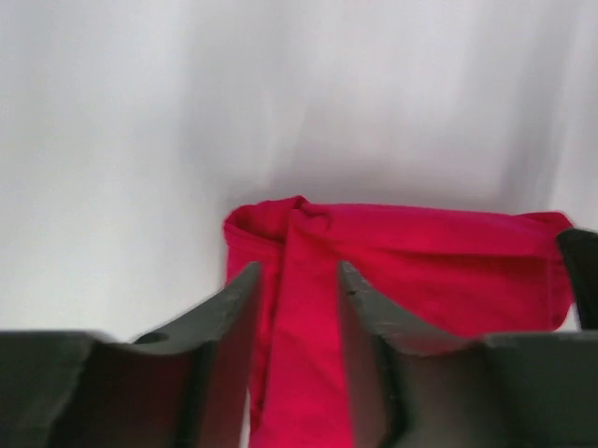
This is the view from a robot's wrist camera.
Quick one: depth of point <132, 310> (centimeters)?
=> 22.9
Estimate depth: point <192, 368>. Answer in centimeters.
=> 6.4
which is nearer, point <550, 69> or point <52, 264>
=> point <52, 264>
Less than 35cm between the lens and the red cloth at pixel <420, 262>?
=> Yes
Please determine how far apart the red cloth at pixel <420, 262> and point <550, 69> are. Answer in centimeters.
=> 16.9
